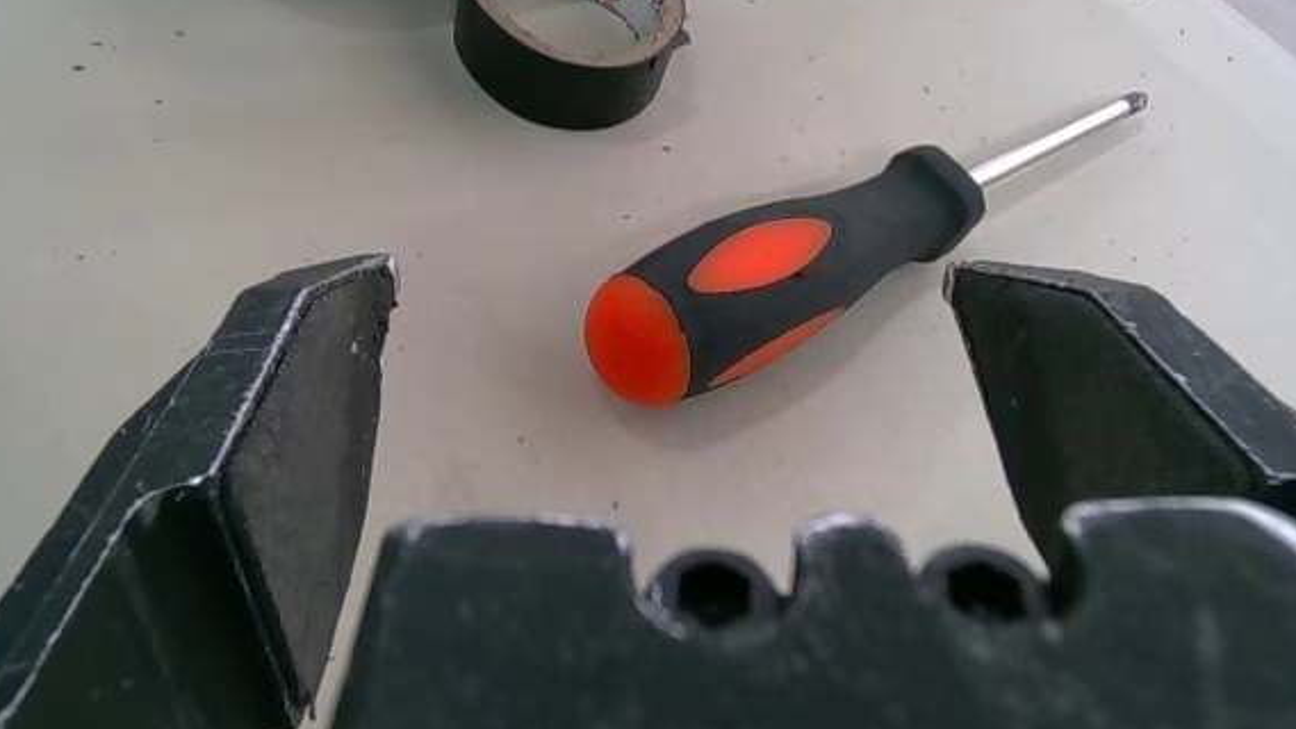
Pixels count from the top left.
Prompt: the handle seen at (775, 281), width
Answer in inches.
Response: ~1.0 in

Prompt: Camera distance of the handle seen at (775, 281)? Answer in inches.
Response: ~6.0 in

